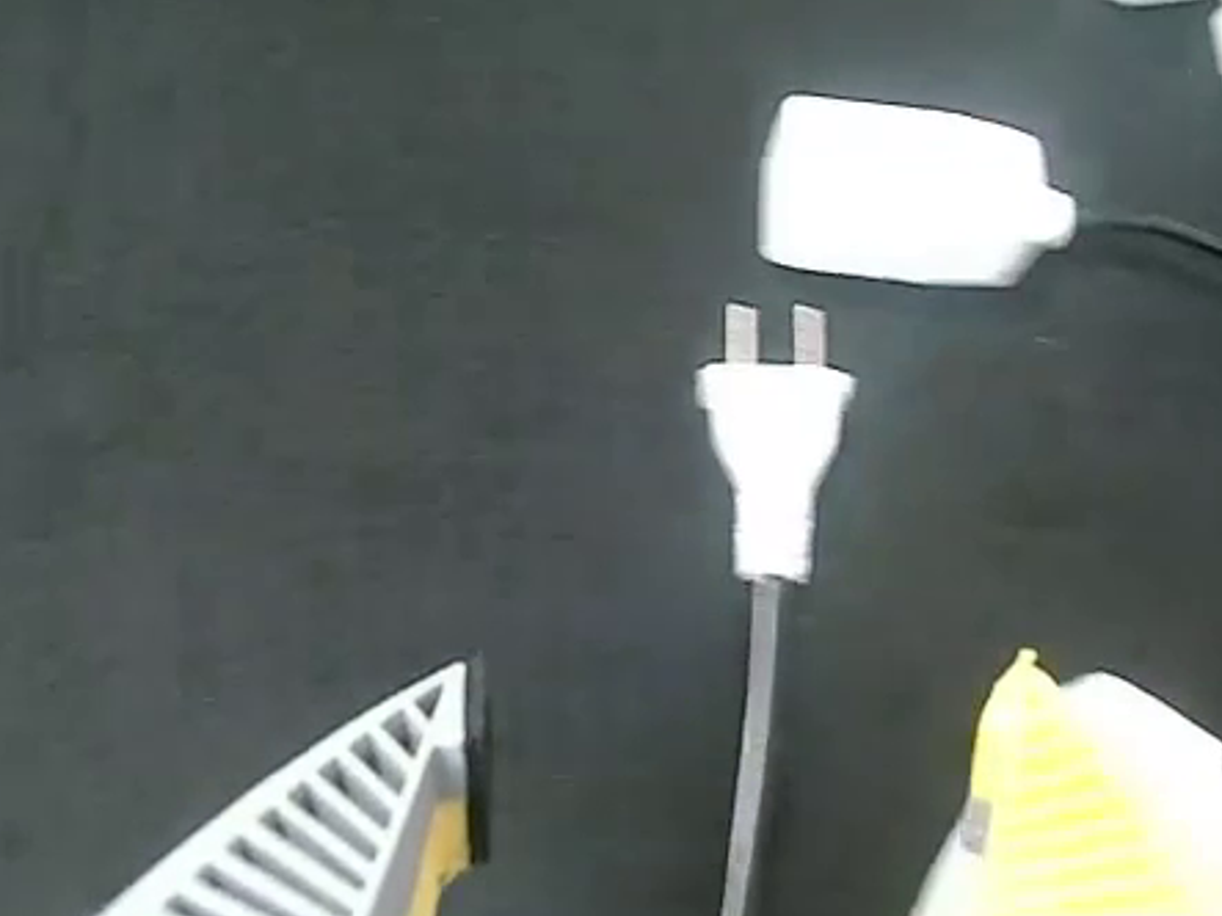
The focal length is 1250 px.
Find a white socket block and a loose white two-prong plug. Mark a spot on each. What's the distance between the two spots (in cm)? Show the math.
White socket block: pixel (906, 186), depth ~ 24.0 cm
Loose white two-prong plug: pixel (773, 434), depth ~ 22.3 cm
Offset in the image plane ~ 5.6 cm
Depth offset = 24.0 - 22.3 = 1.7 cm
Total distance = sqrt(offset in the image plane**2 + depth offset**2) = sqrt(5.6**2 + 1.7**2) = 5.9 cm
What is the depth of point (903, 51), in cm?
27.7
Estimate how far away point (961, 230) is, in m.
0.24
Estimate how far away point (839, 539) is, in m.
0.22
